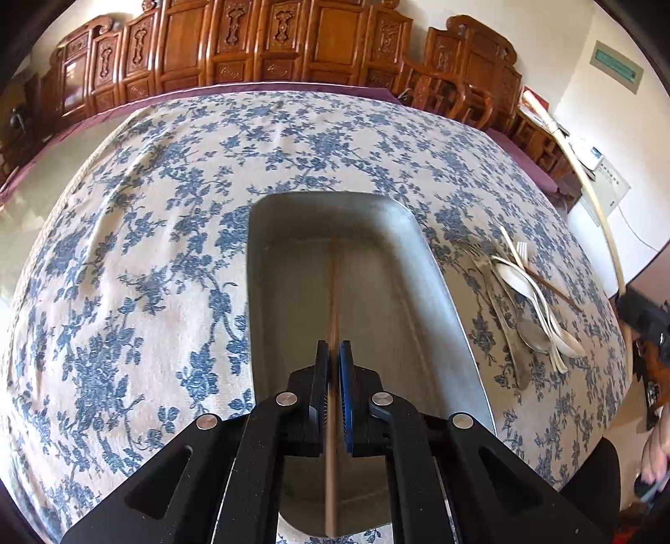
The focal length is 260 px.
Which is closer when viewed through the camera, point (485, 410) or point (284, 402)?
point (284, 402)

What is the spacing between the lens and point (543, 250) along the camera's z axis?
12.25 inches

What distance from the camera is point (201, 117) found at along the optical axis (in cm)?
34.6

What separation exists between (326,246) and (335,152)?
0.181m

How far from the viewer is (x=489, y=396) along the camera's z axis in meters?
0.173

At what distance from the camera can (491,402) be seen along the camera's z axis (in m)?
0.171

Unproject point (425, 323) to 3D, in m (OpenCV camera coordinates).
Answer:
(0.067, 0.028, 0.181)

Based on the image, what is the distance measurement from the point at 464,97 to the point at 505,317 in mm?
748

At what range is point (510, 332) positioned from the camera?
0.212 m

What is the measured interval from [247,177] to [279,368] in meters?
0.212

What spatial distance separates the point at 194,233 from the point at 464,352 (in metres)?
0.236

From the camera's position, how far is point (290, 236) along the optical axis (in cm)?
21.1

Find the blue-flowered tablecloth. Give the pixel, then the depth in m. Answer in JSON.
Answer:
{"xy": [147, 251], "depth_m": 0.189}

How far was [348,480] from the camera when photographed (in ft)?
0.420

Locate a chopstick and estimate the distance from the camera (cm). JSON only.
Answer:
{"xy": [334, 301], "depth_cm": 19.2}

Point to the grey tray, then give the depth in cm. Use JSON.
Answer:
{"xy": [453, 319], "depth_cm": 14.7}

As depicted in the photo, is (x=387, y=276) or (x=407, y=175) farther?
(x=407, y=175)

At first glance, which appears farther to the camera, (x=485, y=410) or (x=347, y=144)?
(x=347, y=144)

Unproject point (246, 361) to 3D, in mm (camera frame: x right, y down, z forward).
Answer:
(-59, 52, 161)

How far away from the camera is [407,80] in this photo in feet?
2.829
